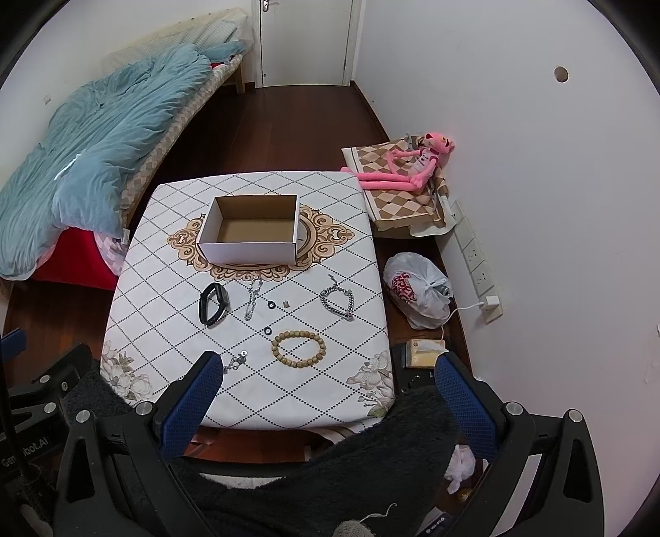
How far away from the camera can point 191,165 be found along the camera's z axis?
127.8 cm

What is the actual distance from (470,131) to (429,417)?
2.771 feet

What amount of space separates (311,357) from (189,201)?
1.565 ft

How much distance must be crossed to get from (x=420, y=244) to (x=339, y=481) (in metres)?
0.947

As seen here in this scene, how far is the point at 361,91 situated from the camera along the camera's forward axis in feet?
5.860

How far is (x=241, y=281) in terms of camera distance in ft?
1.503

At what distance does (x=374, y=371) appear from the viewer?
398 mm

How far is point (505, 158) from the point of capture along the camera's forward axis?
20.69 inches

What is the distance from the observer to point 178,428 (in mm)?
64

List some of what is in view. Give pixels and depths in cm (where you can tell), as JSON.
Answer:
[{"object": "chunky silver bracelet", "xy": [338, 300]}, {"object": "thin silver chain", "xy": [253, 300]}, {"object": "pink plush toy", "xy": [424, 166], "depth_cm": 84.4}, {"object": "plastic bag", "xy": [419, 289], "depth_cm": 77.7}, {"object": "small table", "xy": [165, 289], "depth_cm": 43.6}, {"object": "black wristband", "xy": [213, 305], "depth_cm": 43.2}]

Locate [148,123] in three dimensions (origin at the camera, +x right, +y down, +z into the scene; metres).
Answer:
(-0.641, -0.559, 0.604)

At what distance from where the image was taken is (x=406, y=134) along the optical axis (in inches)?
44.89

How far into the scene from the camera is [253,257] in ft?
1.498

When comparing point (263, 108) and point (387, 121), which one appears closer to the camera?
point (387, 121)

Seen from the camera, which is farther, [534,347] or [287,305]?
[534,347]

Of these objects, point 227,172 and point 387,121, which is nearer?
point 227,172

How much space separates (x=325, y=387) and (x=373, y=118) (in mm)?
1851

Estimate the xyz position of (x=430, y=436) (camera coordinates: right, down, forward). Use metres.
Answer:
(0.150, 0.228, 0.303)
